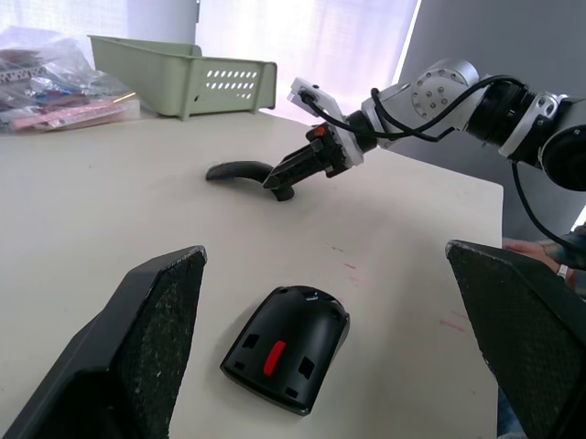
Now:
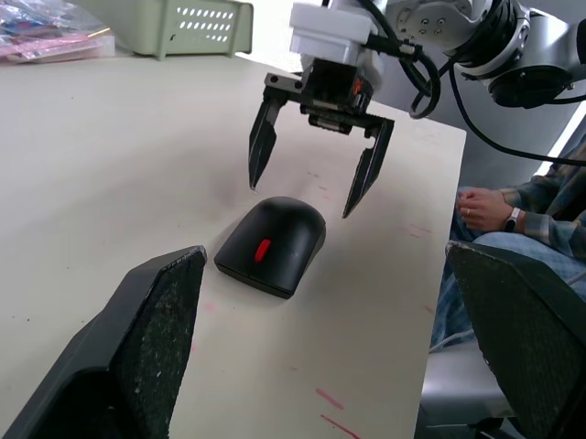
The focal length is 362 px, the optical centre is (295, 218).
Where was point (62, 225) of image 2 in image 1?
[53, 326]
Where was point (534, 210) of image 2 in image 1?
[581, 265]
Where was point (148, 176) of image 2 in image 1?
[157, 257]
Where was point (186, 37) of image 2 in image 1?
[210, 97]
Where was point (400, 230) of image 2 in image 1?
[439, 319]
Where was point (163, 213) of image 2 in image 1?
hidden
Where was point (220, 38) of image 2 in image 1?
[243, 96]
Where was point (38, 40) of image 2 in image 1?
[65, 109]
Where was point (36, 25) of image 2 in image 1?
[65, 94]
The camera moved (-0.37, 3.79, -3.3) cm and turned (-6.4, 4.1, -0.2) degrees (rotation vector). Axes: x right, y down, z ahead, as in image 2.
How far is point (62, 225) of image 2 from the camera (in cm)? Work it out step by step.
Match in image 1: (53, 326)
Lens distortion: small
Corrected for the turn = (53, 326) rotated by (6.4, -4.1, 0.2) degrees = (21, 287)
Disparity in y = 287 - 225 = 62 px
Pixels from centre = 287 - 218 = 69 px
Depth = (focal length · move down - pixels from centre · move ahead) / disparity = (362 · 3.79 - 69 · (-3.3)) / 62 = (1371.98 - (-227.7)) / 62 = 1599.68 / 62 = 25.8 cm
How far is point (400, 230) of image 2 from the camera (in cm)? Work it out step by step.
Match in image 1: (439, 319)
Lens distortion: small
Corrected for the turn = (439, 319) rotated by (6.4, -4.1, 0.2) degrees = (406, 275)
Disparity in y = 275 - 230 = 45 px
Pixels from centre = 275 - 218 = 57 px
Depth = (focal length · move down - pixels from centre · move ahead) / disparity = (362 · 3.79 - 57 · (-3.3)) / 45 = (1371.98 - (-188.1)) / 45 = 1560.08 / 45 = 34.7 cm
